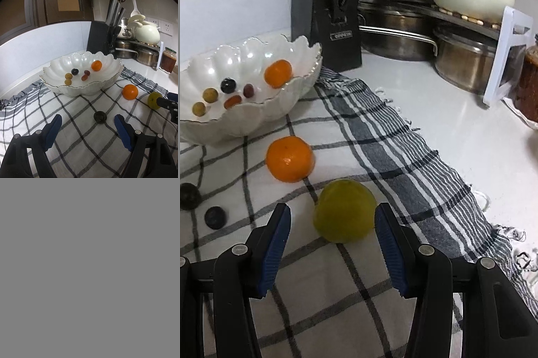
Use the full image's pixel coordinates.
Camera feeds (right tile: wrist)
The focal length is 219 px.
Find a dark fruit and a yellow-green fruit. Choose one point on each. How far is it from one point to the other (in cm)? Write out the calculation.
Dark fruit: pixel (188, 196), depth: about 17.7 cm
Yellow-green fruit: pixel (345, 210), depth: about 14.0 cm
Gap across the image: about 15.0 cm
Depth gap = 17.7 - 14.0 = 3.7 cm
Total distance = sqrt(gap across the image^2 + depth gap^2) = sqrt(15.0^2 + 3.7^2) = 15.4 cm
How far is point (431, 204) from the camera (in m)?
0.178
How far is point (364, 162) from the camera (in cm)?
22.2
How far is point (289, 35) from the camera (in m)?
0.460
